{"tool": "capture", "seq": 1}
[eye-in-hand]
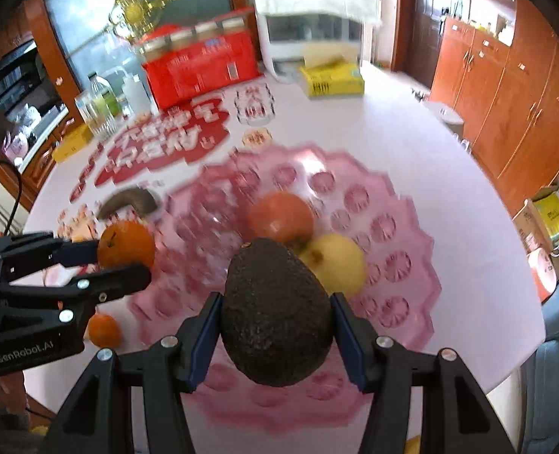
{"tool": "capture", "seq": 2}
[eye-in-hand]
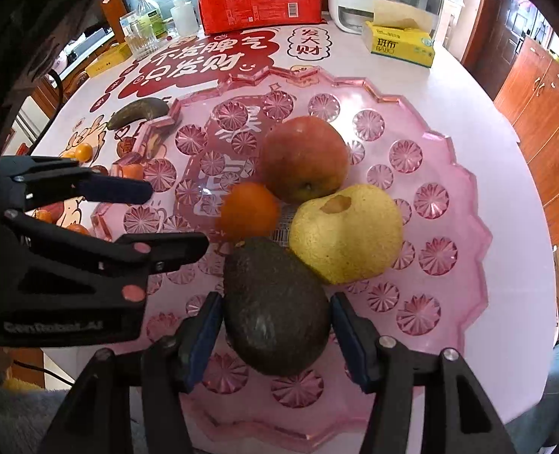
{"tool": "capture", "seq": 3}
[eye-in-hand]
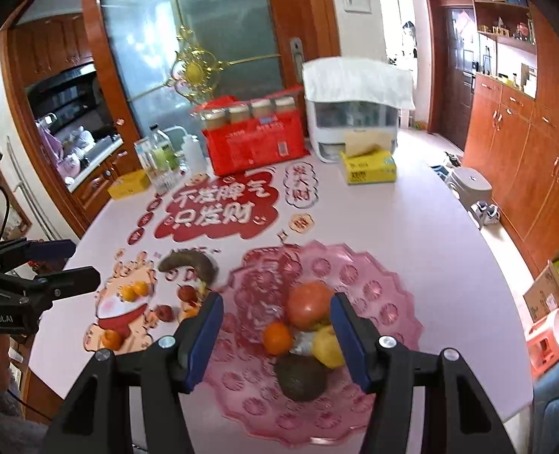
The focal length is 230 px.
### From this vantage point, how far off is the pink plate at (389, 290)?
Depth: 27.4 cm.

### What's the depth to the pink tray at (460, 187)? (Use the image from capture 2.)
12.5 cm, roughly.

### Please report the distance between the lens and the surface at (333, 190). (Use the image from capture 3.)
Roughly 54.5 cm.

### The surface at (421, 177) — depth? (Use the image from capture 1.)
30.1 cm or so.

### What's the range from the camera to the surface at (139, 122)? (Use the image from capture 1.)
About 49.6 cm from the camera.

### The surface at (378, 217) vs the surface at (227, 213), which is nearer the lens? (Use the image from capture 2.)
The nearer one is the surface at (378, 217).

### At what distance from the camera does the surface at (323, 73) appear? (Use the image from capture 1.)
The depth is 41.0 cm.

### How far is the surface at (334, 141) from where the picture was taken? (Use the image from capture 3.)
I'd say 57.5 cm.

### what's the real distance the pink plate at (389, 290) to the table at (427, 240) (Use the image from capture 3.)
Around 19.4 cm, point to point.

